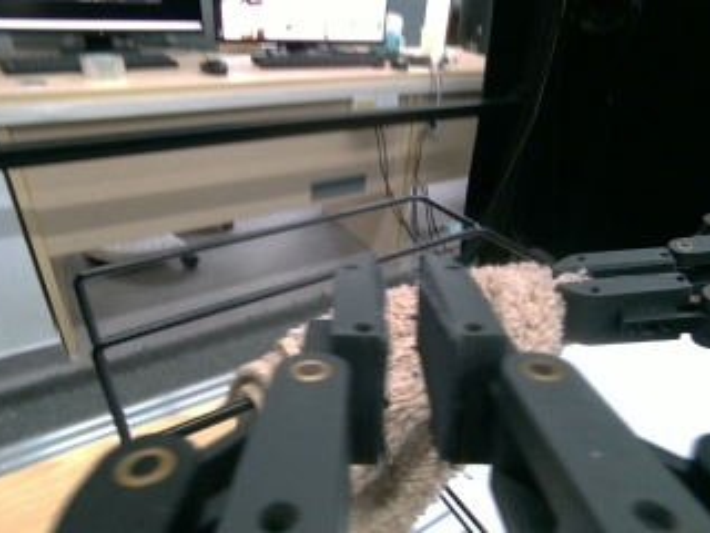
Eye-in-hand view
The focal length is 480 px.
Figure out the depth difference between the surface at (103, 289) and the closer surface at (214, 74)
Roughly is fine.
Approximately 0.3 meters.
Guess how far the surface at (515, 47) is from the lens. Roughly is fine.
Its depth is about 1.4 meters.
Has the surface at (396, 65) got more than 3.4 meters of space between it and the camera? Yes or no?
No.
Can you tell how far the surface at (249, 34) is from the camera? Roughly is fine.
The depth is 1.6 meters.
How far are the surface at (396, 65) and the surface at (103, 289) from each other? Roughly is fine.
It comes to 1.3 meters.
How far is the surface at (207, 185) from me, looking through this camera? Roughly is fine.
Maybe 1.4 meters.
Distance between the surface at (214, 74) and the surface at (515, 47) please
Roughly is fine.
0.9 meters
